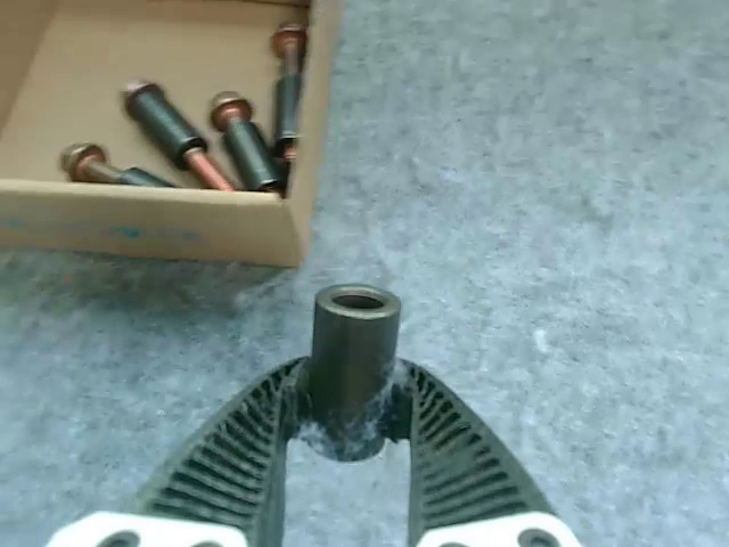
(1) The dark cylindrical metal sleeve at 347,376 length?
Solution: 3.9 centimetres
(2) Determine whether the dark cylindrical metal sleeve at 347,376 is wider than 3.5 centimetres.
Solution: nope
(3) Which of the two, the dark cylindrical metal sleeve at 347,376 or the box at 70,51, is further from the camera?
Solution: the box
